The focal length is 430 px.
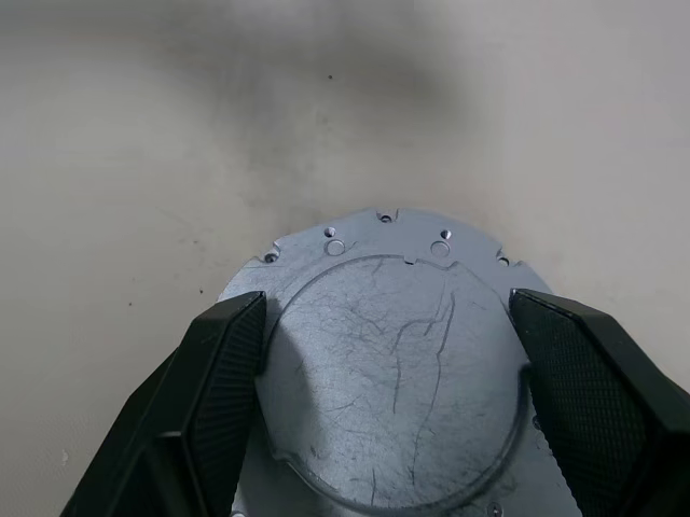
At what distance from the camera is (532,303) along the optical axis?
0.090 meters

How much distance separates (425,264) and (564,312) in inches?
1.28

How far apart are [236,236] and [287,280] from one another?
50 millimetres

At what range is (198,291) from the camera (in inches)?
5.33

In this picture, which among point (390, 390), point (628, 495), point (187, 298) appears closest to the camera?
point (628, 495)

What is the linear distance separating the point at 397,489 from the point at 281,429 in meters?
0.025

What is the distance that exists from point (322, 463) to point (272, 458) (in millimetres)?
10

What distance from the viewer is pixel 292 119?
0.549ft

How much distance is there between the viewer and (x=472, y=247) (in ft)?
0.347

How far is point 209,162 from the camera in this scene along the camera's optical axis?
15.4cm

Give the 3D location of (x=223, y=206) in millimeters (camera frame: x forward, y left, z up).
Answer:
(148, 41, 18)

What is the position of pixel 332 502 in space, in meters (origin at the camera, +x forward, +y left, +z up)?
(0.080, 0.002, -0.046)

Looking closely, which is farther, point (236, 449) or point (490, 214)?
point (490, 214)

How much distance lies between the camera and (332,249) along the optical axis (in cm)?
10.3

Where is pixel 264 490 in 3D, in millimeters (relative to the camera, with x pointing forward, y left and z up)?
(81, 15, -45)

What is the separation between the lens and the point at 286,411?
8.7 cm

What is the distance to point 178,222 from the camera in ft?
0.471

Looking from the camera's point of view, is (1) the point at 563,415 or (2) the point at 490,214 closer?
(1) the point at 563,415

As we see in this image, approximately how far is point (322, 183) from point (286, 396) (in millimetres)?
88

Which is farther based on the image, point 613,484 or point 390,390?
point 390,390

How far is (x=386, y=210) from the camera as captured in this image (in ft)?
0.357

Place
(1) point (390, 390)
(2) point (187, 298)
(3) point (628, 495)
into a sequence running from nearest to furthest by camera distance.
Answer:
(3) point (628, 495), (1) point (390, 390), (2) point (187, 298)

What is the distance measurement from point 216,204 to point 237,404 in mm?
88
